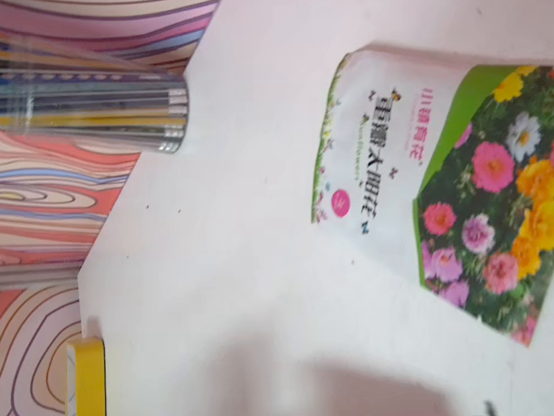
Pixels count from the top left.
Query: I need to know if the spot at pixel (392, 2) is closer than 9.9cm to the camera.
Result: no
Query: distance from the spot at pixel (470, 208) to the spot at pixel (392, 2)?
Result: approx. 0.120m
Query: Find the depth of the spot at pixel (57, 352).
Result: approx. 0.870m
